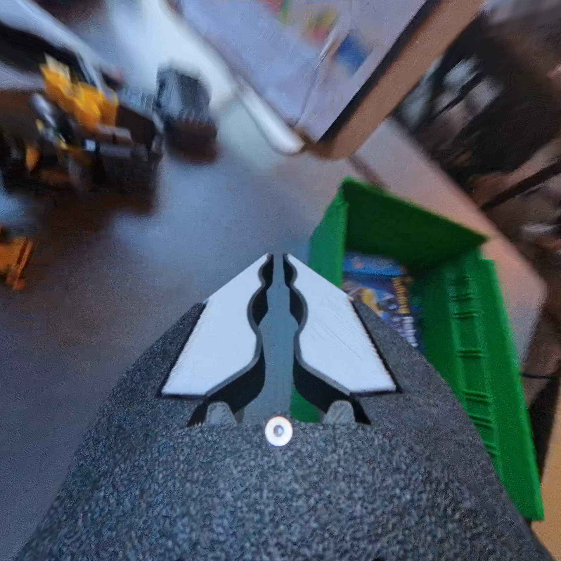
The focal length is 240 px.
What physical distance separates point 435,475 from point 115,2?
0.61m

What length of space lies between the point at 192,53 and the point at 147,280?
377mm

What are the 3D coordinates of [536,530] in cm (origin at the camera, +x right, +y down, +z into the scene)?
(26.2, 25.6, 24.1)

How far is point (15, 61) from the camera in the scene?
12.7 cm

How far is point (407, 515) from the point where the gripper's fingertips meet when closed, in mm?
127

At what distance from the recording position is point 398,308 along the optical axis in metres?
0.30

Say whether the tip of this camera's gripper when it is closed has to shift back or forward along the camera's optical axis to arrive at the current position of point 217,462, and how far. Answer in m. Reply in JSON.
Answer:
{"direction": "back", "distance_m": 0.106}

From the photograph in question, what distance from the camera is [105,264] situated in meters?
0.24

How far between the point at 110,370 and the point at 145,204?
0.18 m

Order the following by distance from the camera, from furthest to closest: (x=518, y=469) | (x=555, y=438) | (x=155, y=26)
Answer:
(x=155, y=26) → (x=555, y=438) → (x=518, y=469)

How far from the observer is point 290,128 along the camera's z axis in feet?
0.95

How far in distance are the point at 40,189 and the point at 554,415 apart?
0.68 metres

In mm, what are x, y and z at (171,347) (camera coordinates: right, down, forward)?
(-35, 22, 75)

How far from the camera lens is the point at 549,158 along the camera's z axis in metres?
2.29

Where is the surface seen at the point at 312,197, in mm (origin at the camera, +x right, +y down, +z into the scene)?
(48, -126, 356)

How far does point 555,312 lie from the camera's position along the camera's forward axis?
1.59 metres

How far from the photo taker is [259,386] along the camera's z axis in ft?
0.24

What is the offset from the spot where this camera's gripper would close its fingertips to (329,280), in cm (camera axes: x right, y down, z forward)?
(4.6, 1.4, 6.9)

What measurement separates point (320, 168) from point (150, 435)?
405 millimetres

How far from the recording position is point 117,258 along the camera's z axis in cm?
24.7

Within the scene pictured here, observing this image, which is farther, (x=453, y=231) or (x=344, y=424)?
(x=453, y=231)

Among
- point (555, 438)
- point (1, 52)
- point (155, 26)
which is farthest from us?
point (155, 26)

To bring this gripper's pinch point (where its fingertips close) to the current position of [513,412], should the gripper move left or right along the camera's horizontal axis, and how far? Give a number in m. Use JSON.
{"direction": "right", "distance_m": 0.228}

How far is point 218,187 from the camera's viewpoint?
1.019ft

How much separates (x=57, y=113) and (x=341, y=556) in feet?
0.66

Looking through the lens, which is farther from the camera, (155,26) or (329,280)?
(155,26)

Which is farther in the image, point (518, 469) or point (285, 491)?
point (518, 469)
